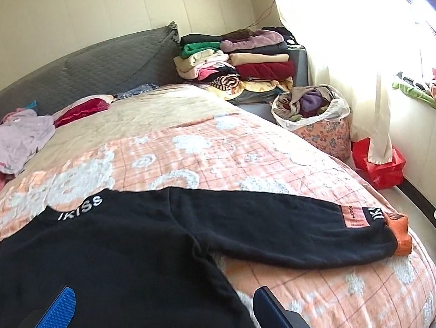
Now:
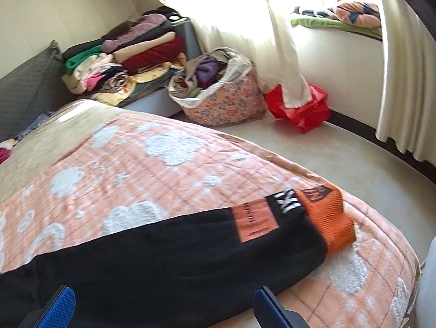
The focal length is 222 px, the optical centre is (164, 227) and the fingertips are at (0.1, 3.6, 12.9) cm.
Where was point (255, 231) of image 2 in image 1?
[354, 224]
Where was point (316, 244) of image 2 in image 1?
[391, 241]
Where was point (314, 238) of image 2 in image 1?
[390, 238]
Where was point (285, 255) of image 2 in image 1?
[371, 243]
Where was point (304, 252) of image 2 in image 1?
[382, 244]
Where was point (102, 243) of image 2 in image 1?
[244, 195]
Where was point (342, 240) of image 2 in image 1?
[404, 247]
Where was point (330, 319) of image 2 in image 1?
[392, 292]
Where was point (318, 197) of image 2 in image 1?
[394, 218]
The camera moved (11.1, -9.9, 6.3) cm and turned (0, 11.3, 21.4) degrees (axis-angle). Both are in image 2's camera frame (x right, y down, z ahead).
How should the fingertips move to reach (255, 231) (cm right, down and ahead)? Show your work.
Match in image 1: (354, 224)
Lens distortion: too large to triangulate
Depth ≈ 21.3 cm
Right of the camera ≈ 9.3 cm
Down from the camera ≈ 0.4 cm
Offset = (right, down, depth) - fingertips = (9.3, 0.4, 21.3) - (0.1, 3.6, 12.9) = (9.2, -3.2, 8.4) cm
Would closing now pinch that exact spot? no
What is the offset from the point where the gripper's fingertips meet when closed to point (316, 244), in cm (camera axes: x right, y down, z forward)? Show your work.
Match in image 1: (391, 241)
Lens distortion: too large to triangulate
Depth ≈ 15.9 cm
Right of the camera ≈ 13.3 cm
Down from the camera ≈ 1.5 cm
Offset = (right, down, depth) - fingertips = (13.3, 1.5, 15.9) - (0.1, 3.6, 12.9) = (13.2, -2.1, 3.0) cm
Would closing now pinch that exact spot? no
